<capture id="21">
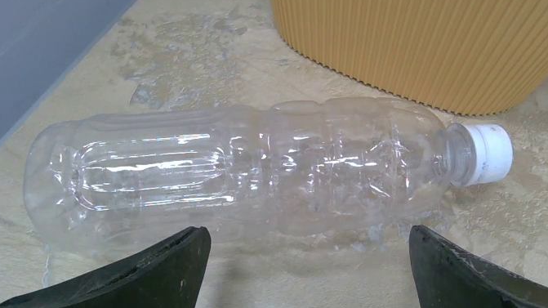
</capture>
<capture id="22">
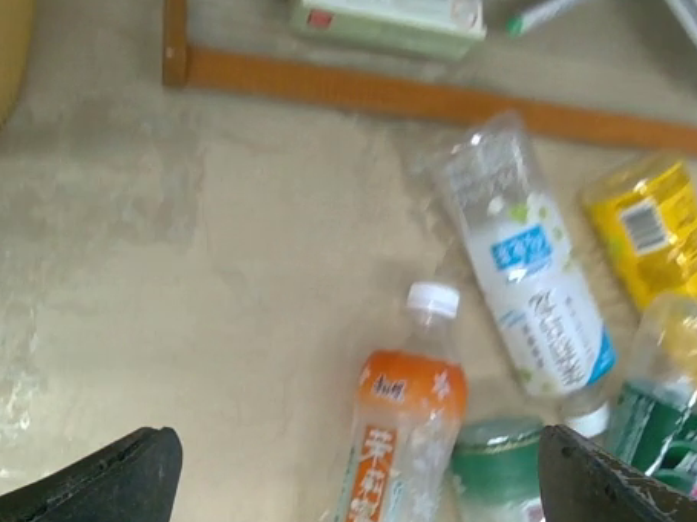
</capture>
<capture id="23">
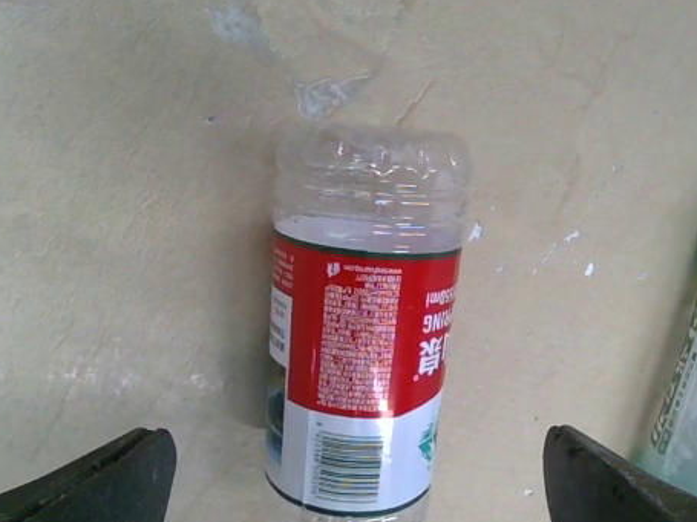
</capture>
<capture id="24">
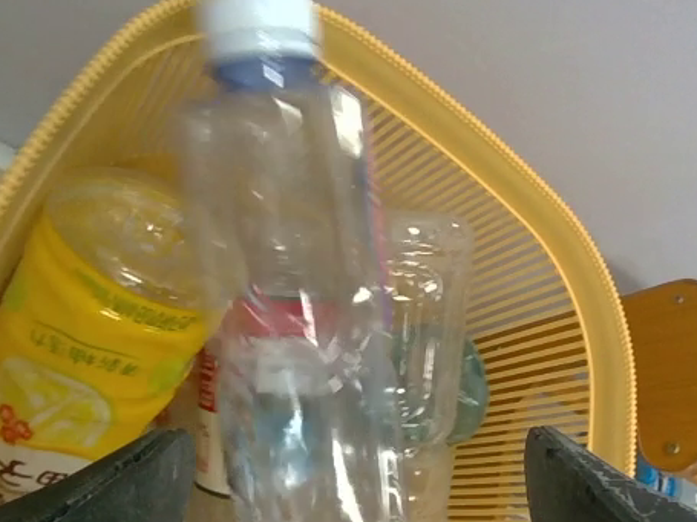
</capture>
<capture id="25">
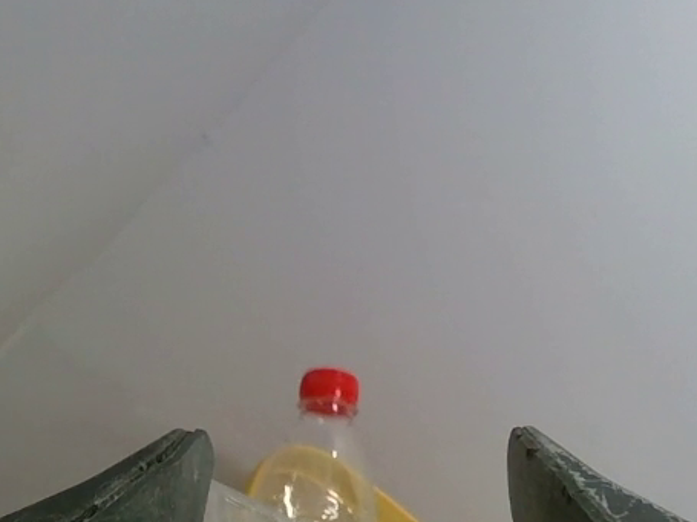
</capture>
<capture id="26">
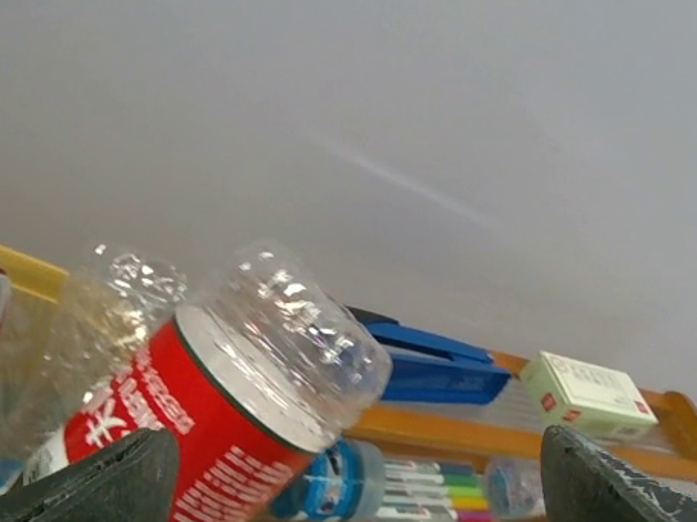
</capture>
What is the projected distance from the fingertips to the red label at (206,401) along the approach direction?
2.4 cm
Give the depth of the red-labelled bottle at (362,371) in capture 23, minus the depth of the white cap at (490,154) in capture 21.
4.1 cm
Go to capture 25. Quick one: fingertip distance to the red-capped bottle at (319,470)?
21.1 cm
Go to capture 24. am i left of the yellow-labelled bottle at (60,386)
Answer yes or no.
no
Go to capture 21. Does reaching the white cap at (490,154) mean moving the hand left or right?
right
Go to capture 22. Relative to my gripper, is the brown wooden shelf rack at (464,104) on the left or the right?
right
